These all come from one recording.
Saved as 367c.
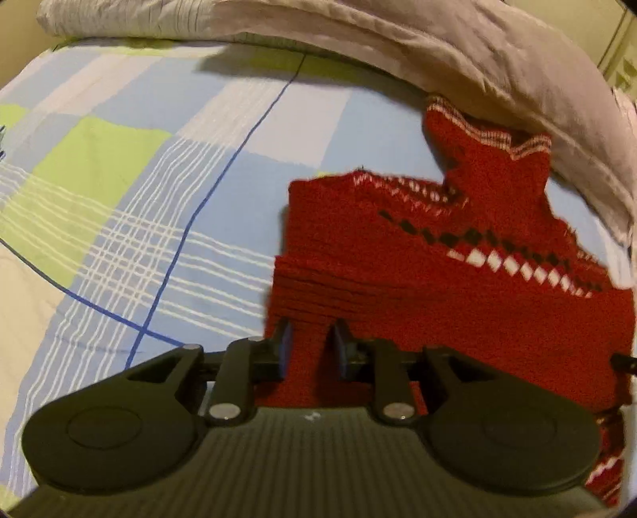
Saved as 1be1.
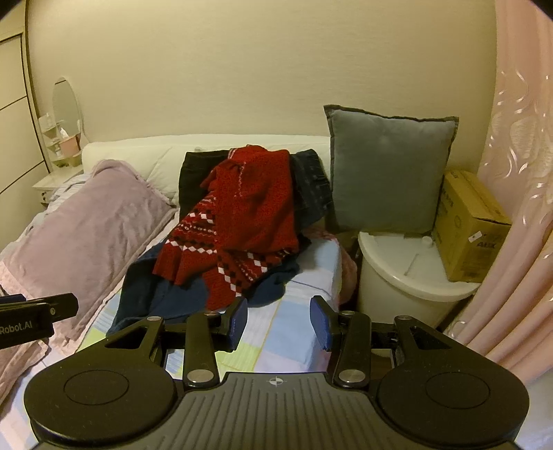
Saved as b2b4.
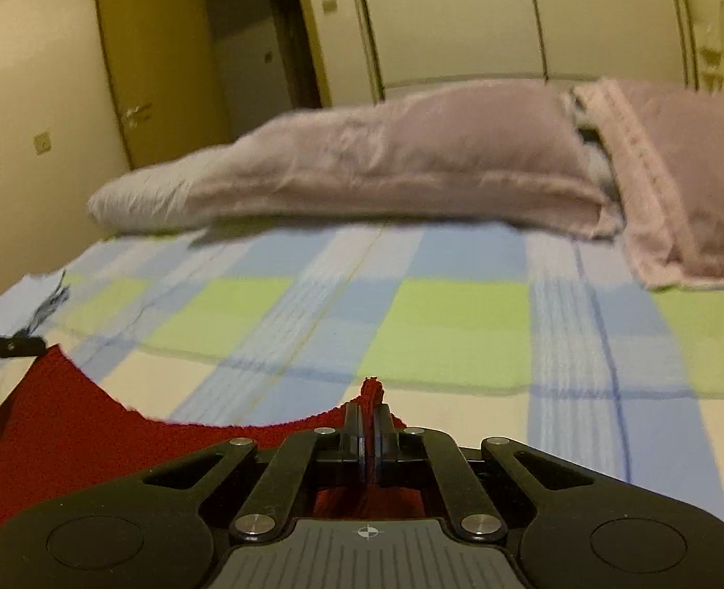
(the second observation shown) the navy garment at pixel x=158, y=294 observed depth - 24 inches
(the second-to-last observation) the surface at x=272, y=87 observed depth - 33 inches
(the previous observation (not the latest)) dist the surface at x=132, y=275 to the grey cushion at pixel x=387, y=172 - 29 inches
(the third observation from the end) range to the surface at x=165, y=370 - 3 inches
